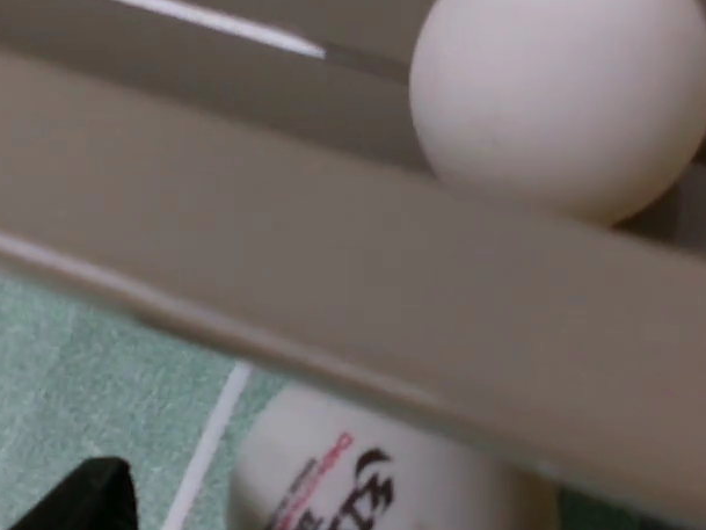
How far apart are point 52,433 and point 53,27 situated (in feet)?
0.227

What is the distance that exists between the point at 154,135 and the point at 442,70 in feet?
0.220

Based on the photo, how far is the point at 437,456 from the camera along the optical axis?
0.364ft

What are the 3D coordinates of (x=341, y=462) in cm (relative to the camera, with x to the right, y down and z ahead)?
(-0.1, 2.1, 11.2)

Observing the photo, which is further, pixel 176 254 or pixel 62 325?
pixel 62 325

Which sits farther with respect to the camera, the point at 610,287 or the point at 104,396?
the point at 104,396

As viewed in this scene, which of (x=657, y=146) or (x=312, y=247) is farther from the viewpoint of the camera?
(x=657, y=146)

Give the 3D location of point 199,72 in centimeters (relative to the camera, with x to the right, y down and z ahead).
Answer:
(-2.5, -3.2, 17.2)

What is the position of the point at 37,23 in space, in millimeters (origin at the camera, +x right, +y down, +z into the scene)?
(-54, -41, 180)

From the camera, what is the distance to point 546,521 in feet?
0.387

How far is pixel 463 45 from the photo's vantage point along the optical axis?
0.129 metres

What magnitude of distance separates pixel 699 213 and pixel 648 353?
3.87 inches

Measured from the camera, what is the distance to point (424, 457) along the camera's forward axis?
0.364 feet

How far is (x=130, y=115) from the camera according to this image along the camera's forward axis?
0.071 metres

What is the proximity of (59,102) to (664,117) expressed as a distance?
0.079 meters

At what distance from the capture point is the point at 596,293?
63 millimetres

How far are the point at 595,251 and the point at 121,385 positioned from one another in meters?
0.110

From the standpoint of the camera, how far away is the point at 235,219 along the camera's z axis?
0.221 feet

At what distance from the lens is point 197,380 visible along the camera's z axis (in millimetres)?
158

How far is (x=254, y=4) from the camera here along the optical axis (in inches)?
6.91

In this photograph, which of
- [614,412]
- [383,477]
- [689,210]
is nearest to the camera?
[614,412]

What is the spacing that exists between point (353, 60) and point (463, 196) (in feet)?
0.351

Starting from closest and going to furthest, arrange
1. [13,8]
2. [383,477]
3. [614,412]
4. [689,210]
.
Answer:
1. [614,412]
2. [383,477]
3. [689,210]
4. [13,8]
